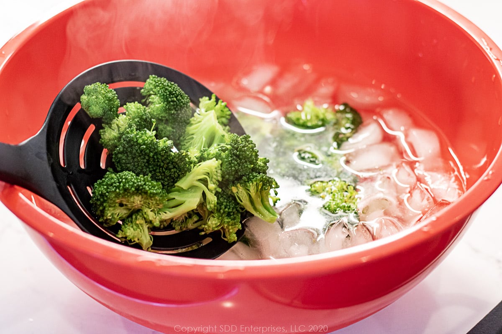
Q1. Is the ice cube @ x=372, y=157 less than 300mm from the camera?
A1. Nope

Q2. More than 620mm between the camera and pixel x=436, y=180?
A2. Nope

Q3. what's the real distance pixel x=160, y=120 to the ice cube @ x=372, y=157
No need to be exact.
A3. 144mm

Q4. Distance of pixel x=245, y=226 from the lens? No need to be exact.
A4. 413mm

Q5. Find the distance between pixel x=160, y=120 and the camera. No need to be exact.
A5. 423mm

Q6. How far back from the lens is pixel x=66, y=202? No need to be exact.
A6. 365mm

